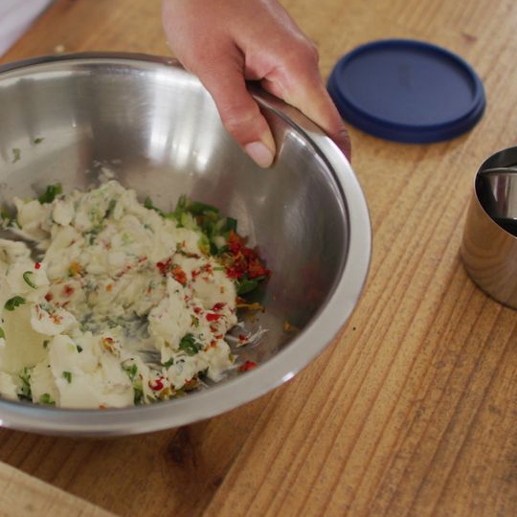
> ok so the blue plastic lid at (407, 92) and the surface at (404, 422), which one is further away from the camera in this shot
The blue plastic lid at (407, 92).
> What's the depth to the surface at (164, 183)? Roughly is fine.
About 61 centimeters.
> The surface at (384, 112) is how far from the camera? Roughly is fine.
About 65 centimeters.
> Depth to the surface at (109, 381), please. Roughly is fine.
About 49 centimeters.
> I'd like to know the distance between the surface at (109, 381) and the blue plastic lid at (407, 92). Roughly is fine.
About 30 centimeters.
